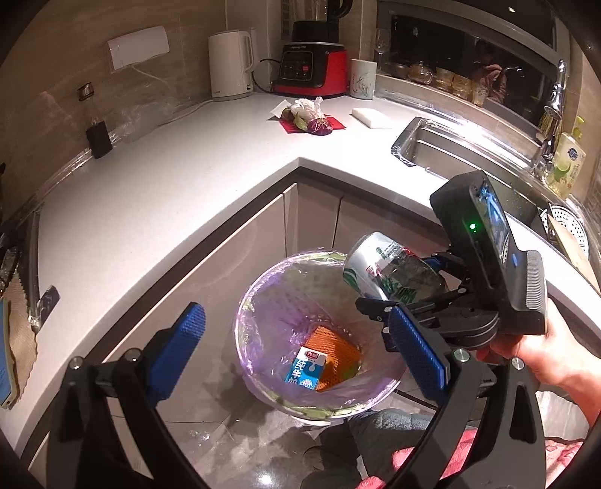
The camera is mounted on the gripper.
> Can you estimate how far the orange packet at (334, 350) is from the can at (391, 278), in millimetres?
Around 345mm, point to point.
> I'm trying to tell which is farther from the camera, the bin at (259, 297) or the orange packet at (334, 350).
The orange packet is the more distant one.
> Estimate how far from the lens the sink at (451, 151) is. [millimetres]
545mm from the camera.
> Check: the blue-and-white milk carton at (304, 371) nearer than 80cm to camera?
yes
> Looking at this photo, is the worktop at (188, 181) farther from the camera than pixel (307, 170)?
no
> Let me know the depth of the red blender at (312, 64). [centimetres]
Around 51.9cm.
